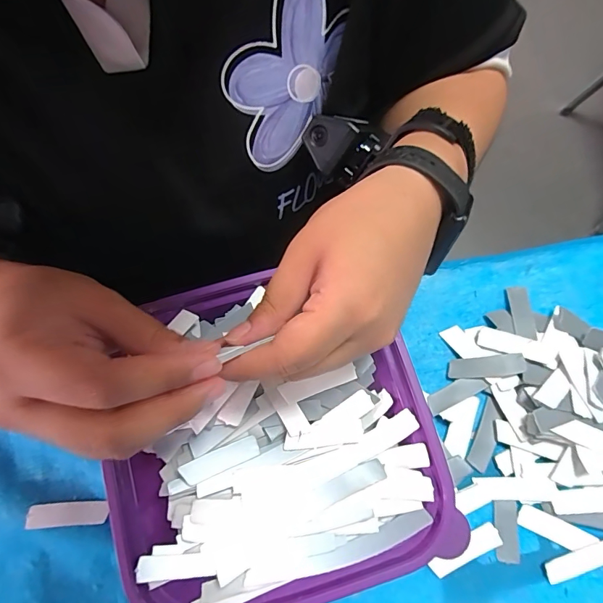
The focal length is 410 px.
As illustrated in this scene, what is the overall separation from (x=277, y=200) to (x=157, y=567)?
230mm

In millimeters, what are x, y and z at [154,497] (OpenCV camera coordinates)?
(-85, 114, 229)

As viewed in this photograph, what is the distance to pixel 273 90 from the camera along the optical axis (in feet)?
0.781

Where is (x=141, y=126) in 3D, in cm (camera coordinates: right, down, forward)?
(-9.1, -9.9, 23.4)

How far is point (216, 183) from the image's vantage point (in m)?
0.263

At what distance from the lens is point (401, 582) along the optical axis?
9.26 inches

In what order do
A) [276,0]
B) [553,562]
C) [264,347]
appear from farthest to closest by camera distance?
1. [553,562]
2. [276,0]
3. [264,347]

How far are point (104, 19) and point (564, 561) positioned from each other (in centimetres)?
39.2

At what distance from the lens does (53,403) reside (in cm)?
14.3

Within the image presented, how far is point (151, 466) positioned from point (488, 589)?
216 mm

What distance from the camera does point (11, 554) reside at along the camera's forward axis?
0.788ft

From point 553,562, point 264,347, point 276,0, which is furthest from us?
point 553,562

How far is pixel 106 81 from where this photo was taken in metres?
0.219

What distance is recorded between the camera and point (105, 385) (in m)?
0.137

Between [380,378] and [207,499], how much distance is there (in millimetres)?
124

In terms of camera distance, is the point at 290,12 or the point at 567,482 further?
the point at 567,482

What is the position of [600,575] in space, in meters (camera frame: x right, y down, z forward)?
(0.183, 0.169, 0.245)

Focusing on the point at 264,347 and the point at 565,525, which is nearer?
the point at 264,347

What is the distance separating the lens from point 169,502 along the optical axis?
0.229 m

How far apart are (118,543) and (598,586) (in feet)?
0.928

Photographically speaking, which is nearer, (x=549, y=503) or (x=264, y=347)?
(x=264, y=347)

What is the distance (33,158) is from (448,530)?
0.304m

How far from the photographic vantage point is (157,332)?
172mm
